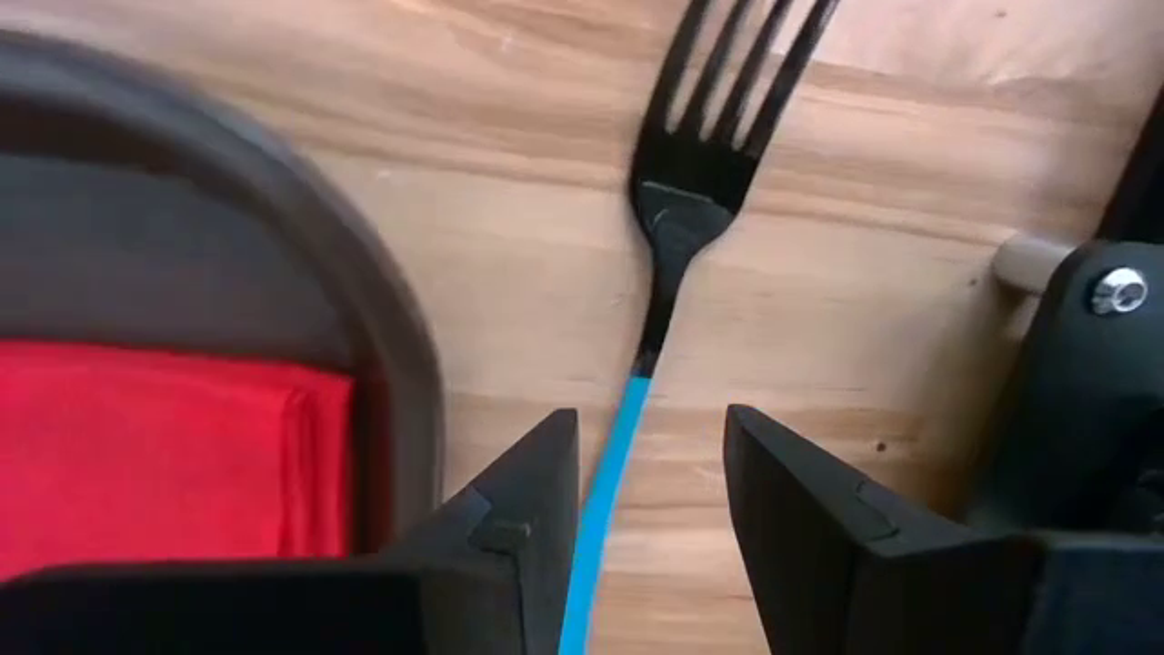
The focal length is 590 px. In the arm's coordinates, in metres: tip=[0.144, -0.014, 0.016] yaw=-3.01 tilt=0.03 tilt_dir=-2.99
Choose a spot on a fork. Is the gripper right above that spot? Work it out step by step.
Fork: pixel (693, 166)
Going straight down, the gripper lands at: (635, 365)
Offset right in the picture ≈ 0.012 m
Offset up in the picture ≈ 0.045 m
Picture right, in the arm's axes = (cos(yaw), sin(yaw)) = (cos(-3.01), sin(-3.01)) = (-0.991, -0.131)
Picture up, in the arm's axes = (-sin(yaw), cos(yaw)) = (0.131, -0.991)
Move = offset right · picture right + offset up · picture up = 0.012 · (-0.991, -0.131) + 0.045 · (0.131, -0.991) = (-0.006, -0.046) m
Target = tip + move = (0.144, -0.014) + (-0.006, -0.046) = (0.138, -0.060) m
Distance to move = √((-0.006)² + (-0.046)²) = 0.046 m
Lined up (within 0.02 m)? 0.046 ≥ 0.02, so no
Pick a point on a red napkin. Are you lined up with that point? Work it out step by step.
Red napkin: pixel (175, 452)
Going straight down, the gripper lands at: (635, 365)
Offset right in the picture ≈ -0.100 m
Offset up in the picture ≈ -0.013 m
Picture right, in the arm's axes = (cos(yaw), sin(yaw)) = (cos(-3.01), sin(-3.01)) = (-0.991, -0.131)
Picture up, in the arm's axes = (-sin(yaw), cos(yaw)) = (0.131, -0.991)
Move = offset right · picture right + offset up · picture up = -0.100 · (-0.991, -0.131) + (-0.013) · (0.131, -0.991) = (0.097, 0.026) m
Target = tip + move = (0.144, -0.014) + (0.097, 0.026) = (0.241, 0.012) m
Distance to move = √(0.097² + 0.026²) = 0.100 m
Lined up (within 0.02 m)? 0.100 ≥ 0.02, so no
